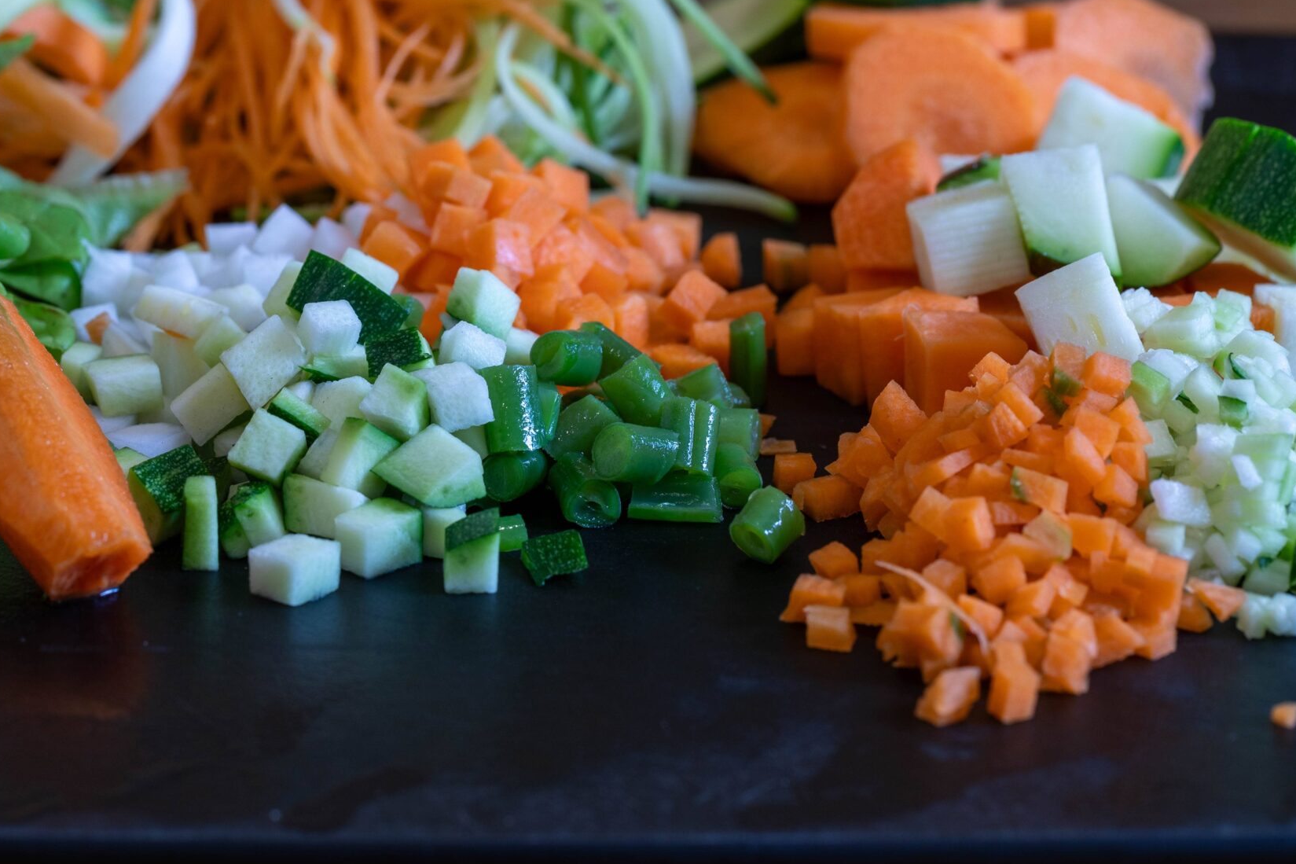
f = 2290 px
Q1. how far is the orange vegetable pile @ [998, 538] from the carrot stick @ [24, 444] in real life
A1. 13.2 centimetres

Q2. How far into the scene is the white zucchini flesh cube @ [1110, 130], counting from the camera?
A2. 41.5 centimetres

Q3. How far from the camera would you say the orange vegetable pile @ [998, 538] is?
A3. 30.5 centimetres

